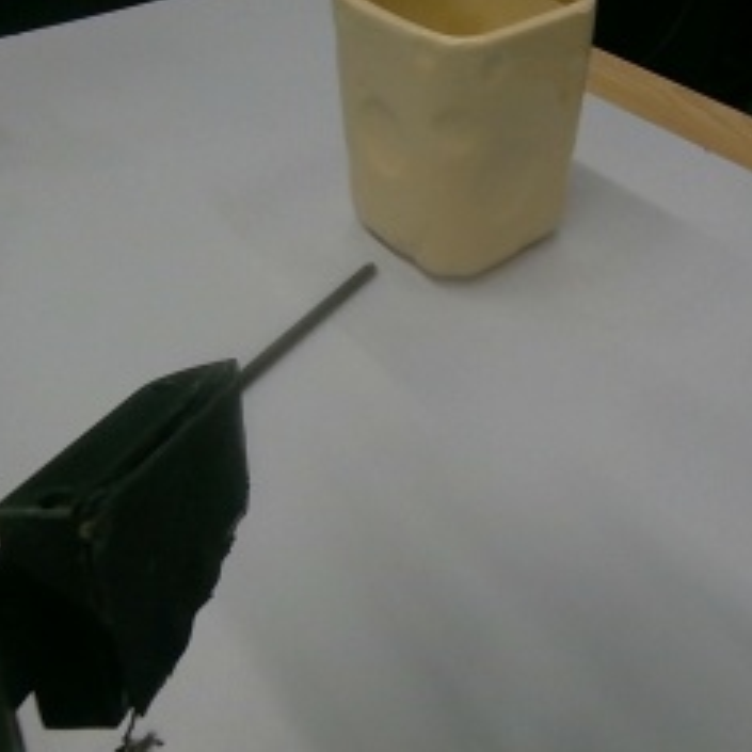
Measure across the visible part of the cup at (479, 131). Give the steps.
Actual size ≈ 9.6 cm
Opposite edges: (347, 131), (577, 131)
Apparent size = 577 - 347 = 230 px
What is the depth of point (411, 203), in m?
0.286
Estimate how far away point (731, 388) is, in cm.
27.6
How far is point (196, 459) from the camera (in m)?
0.078
